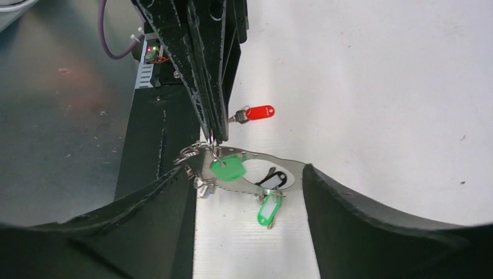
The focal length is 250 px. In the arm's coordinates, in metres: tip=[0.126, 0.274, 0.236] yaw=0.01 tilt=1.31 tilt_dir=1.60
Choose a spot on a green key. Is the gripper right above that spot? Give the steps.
Green key: pixel (225, 171)
Spot straight below the gripper: (257, 219)
Gap right in the image ≈ -0.018 m
Gap up in the image ≈ 0.013 m
Image right, in the arm's axes = (cos(yaw), sin(yaw)) = (cos(0.01), sin(0.01)) = (1.000, 0.010)
Image up, in the arm's axes = (-sin(yaw), cos(yaw)) = (-0.010, 1.000)
Move = gap right × image right + gap up × image up = -0.018 × (1.000, 0.010) + 0.013 × (-0.010, 1.000) = (-0.018, 0.013) m
Goal = tip + move = (0.126, 0.274) + (-0.018, 0.013) = (0.108, 0.287) m
Length of the move = √((-0.018)² + 0.013²) = 0.022 m
Lined up (within 0.02 m)? 0.022 ≥ 0.02, so no
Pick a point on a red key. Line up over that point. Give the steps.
Red key: pixel (259, 113)
Spot straight below the gripper: (257, 219)
Gap right in the image ≈ 0.007 m
Gap up in the image ≈ 0.168 m
Image right, in the arm's axes = (cos(yaw), sin(yaw)) = (cos(0.01), sin(0.01)) = (1.000, 0.010)
Image up, in the arm's axes = (-sin(yaw), cos(yaw)) = (-0.010, 1.000)
Move = gap right × image right + gap up × image up = 0.007 × (1.000, 0.010) + 0.168 × (-0.010, 1.000) = (0.005, 0.168) m
Goal = tip + move = (0.126, 0.274) + (0.005, 0.168) = (0.131, 0.442) m
Length of the move = √(0.005² + 0.168²) = 0.168 m
Lined up to begin with (within 0.02 m)? 0.168 ≥ 0.02, so no
